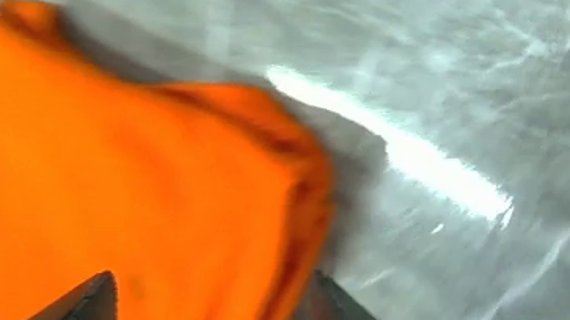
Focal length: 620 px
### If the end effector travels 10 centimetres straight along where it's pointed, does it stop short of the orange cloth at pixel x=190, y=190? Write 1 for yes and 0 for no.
0

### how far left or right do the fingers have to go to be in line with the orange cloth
1.0 centimetres to the left

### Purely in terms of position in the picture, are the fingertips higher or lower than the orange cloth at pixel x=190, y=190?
lower

